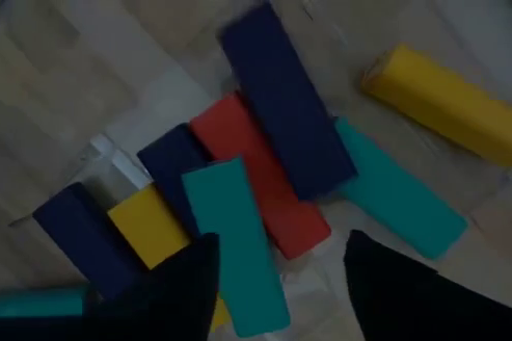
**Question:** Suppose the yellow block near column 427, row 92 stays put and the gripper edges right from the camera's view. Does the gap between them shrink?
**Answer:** yes

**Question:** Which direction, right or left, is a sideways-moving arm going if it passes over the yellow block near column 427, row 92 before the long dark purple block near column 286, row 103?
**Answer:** left

